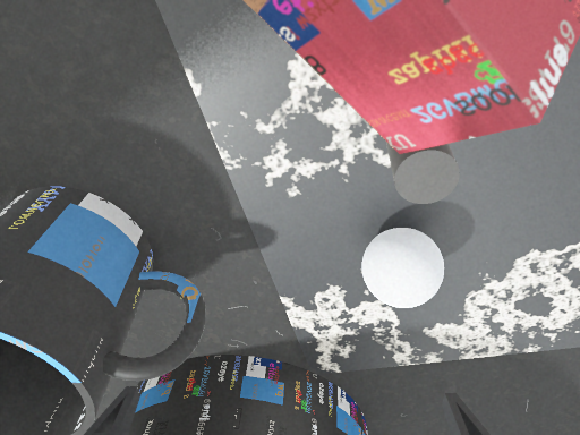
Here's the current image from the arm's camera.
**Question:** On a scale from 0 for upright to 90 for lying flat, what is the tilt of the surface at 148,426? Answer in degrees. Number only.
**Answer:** 3

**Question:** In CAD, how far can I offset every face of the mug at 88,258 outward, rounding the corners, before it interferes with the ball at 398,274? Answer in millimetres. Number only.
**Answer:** 81

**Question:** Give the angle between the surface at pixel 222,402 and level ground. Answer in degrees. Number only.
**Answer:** 88

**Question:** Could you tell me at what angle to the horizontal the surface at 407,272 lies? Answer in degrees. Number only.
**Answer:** 37

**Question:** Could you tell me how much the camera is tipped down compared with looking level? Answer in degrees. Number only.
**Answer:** 53

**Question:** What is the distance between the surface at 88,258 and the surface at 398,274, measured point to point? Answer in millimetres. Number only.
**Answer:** 143

